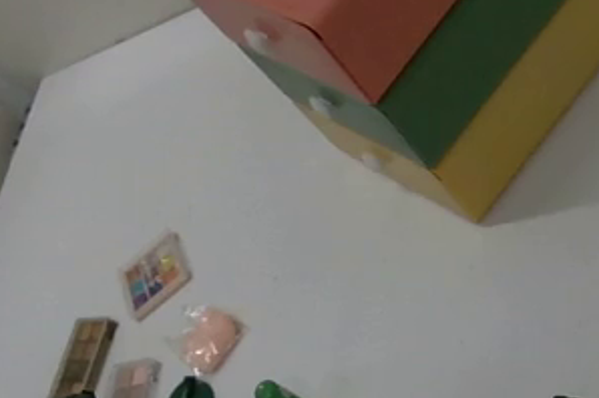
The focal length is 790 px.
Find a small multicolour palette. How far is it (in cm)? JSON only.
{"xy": [151, 280], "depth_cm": 76.8}
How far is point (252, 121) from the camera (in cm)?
79.6
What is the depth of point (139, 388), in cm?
70.6
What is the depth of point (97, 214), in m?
0.875
